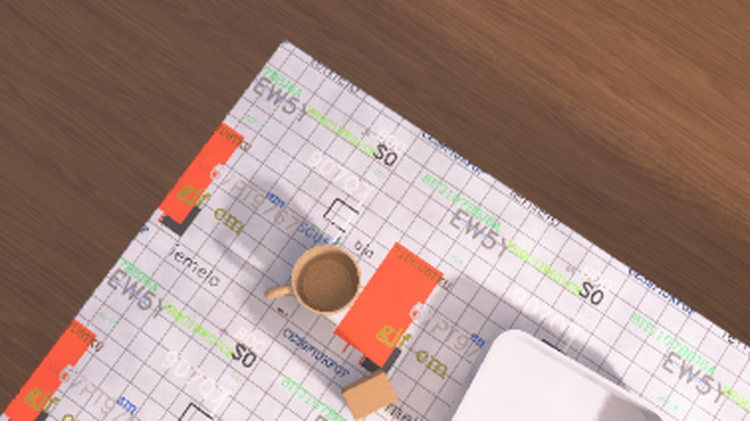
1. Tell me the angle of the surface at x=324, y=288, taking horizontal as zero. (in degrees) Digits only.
0
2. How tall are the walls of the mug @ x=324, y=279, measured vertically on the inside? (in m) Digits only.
0.060
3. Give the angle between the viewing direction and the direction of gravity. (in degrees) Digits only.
11
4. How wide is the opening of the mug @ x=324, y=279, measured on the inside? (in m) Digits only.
0.069
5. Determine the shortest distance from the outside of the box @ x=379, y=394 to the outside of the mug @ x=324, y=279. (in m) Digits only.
0.074
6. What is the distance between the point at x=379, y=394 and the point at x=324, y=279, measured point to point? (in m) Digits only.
0.162
